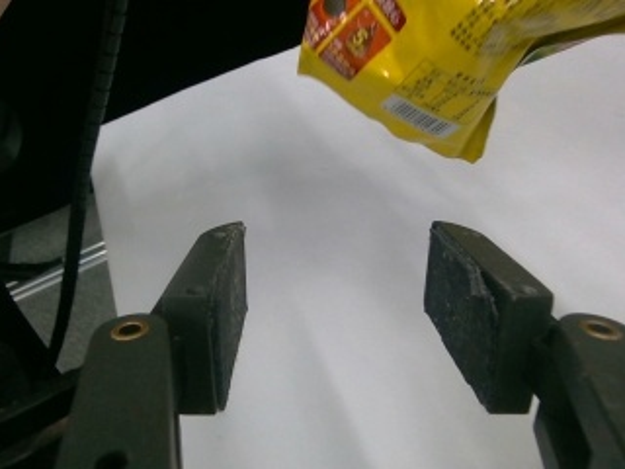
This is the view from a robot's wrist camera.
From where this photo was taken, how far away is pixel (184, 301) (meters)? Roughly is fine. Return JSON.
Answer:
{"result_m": 0.07}
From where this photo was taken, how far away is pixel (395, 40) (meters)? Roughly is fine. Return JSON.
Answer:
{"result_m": 0.14}
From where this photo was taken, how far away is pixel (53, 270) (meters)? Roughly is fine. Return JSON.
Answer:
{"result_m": 1.17}
